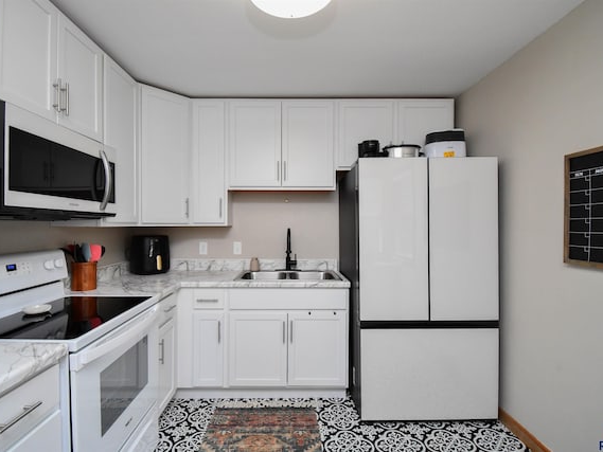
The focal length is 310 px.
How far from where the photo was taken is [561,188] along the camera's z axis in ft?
5.47

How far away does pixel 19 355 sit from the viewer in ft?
3.15

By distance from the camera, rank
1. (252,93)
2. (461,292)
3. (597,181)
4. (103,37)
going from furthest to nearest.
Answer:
(252,93) → (461,292) → (103,37) → (597,181)

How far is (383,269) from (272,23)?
61.1 inches

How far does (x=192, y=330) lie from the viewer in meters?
2.24

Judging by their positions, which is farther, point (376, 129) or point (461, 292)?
point (376, 129)

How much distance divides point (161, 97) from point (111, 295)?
149cm

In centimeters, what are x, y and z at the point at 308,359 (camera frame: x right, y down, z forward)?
(5, 96, 227)

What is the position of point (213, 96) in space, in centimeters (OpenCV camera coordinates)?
(-72, -105, 255)

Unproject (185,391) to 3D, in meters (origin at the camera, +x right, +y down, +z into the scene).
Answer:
(-0.85, 1.22, 2.29)

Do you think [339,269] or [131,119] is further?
[339,269]

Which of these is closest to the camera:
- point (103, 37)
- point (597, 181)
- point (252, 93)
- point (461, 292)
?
point (597, 181)

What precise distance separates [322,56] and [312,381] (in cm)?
219

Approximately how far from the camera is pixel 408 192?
2.04 metres

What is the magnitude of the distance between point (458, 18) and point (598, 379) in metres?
1.84

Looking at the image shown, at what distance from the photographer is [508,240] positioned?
205cm

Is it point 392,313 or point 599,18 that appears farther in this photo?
point 392,313

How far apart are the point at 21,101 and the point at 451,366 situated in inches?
104

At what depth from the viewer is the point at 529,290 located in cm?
188

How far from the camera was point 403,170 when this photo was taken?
2039 mm

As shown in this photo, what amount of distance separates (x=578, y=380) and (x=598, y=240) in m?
0.69

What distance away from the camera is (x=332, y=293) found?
2.27 meters

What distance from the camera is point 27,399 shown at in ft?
2.97
